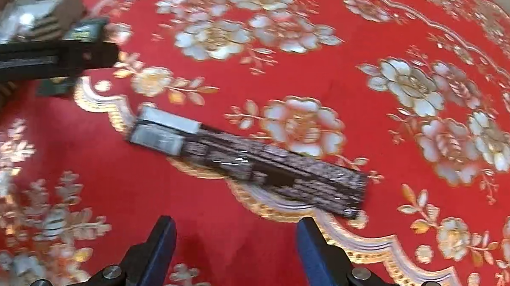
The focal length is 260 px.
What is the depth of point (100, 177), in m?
0.149
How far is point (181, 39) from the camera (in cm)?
19.5
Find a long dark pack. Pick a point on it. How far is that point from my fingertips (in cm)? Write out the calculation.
Where the fingertips would meet: pixel (237, 233), depth ≈ 12.9 cm
Long dark pack: pixel (251, 161), depth ≈ 13.8 cm
Ahead = object depth − fingertip depth = 13.8 − 12.9 = 0.9 cm
Right of the fingertips ≈ 0.8 cm
Down from the fingertips ≈ -3.6 cm
Total distance = √(ahead² + right² + down²) = √(0.9² + 0.8² + (-3.6)²) = 3.8 cm
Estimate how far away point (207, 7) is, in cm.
21.1
